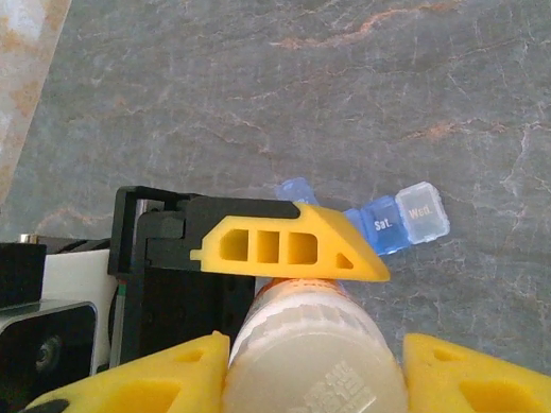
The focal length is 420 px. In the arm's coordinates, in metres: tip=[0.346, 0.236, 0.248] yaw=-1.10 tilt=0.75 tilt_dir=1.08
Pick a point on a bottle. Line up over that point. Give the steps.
Bottle: pixel (309, 372)
Spot straight below the gripper: (320, 354)
Offset right in the picture ≈ 0.002 m
Offset up in the picture ≈ -0.002 m
Picture right, in the arm's axes = (cos(yaw), sin(yaw)) = (cos(-1.10), sin(-1.10)) = (0.454, -0.891)
Picture up, in the arm's axes = (-sin(yaw), cos(yaw)) = (0.891, 0.454)
Move = offset right · picture right + offset up · picture up = 0.002 · (0.454, -0.891) + (-0.002) · (0.891, 0.454) = (-0.001, -0.003) m
New position = tip + move = (0.346, 0.236) + (-0.001, -0.003) = (0.345, 0.233) m
Length of the move = √((-0.001)² + (-0.003)²) = 0.003 m
Lined up before moving (within 0.02 m)? 0.003 < 0.02, so yes
